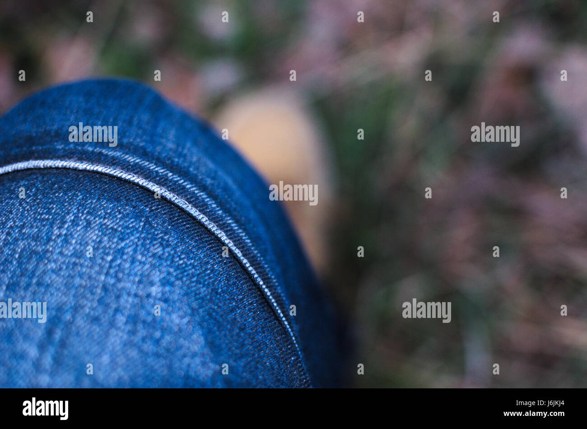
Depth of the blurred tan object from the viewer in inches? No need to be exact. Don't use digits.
twenty-four inches
